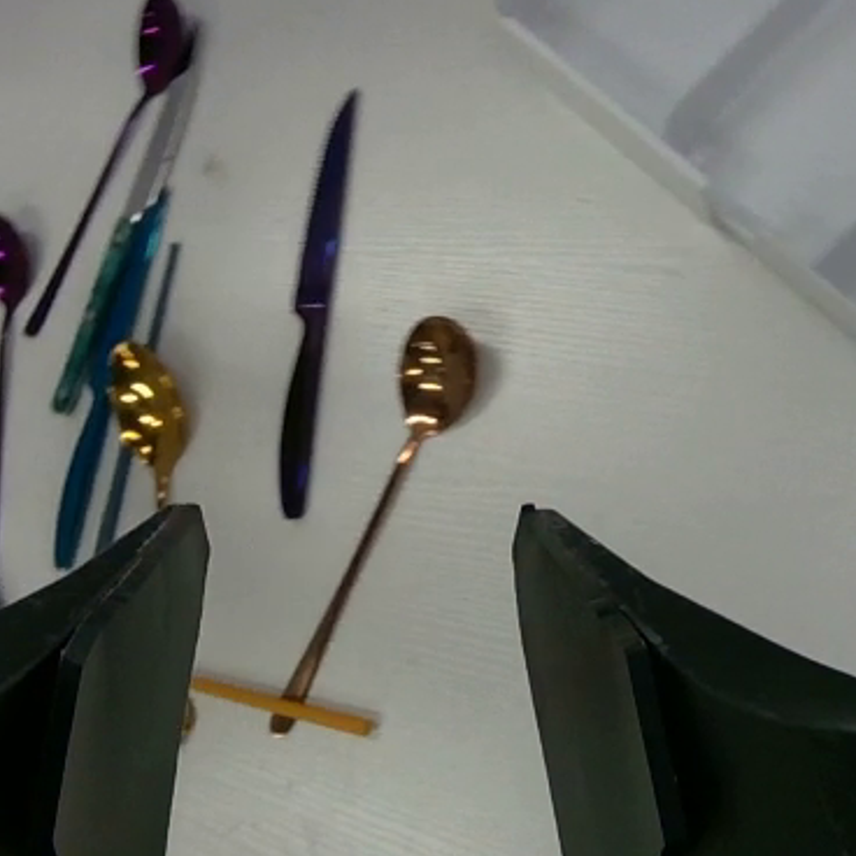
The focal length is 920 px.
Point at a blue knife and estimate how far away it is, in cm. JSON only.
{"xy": [324, 226], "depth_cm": 45.5}
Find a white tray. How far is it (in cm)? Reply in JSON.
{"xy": [845, 40], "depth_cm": 36.1}
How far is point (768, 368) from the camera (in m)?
0.36
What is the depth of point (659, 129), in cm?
38.3
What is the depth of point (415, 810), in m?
0.39
